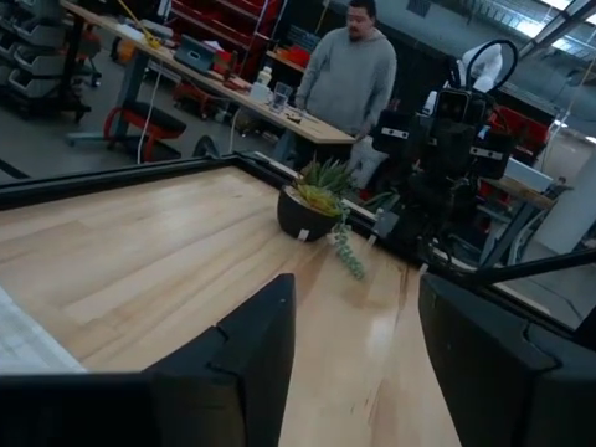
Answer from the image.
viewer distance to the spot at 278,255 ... 1.8 ft
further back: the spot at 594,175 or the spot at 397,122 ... the spot at 594,175
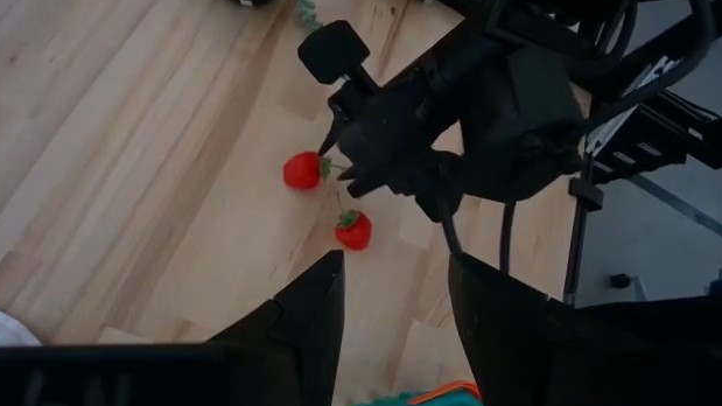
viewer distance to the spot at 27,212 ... 1.1 ft
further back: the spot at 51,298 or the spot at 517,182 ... the spot at 51,298
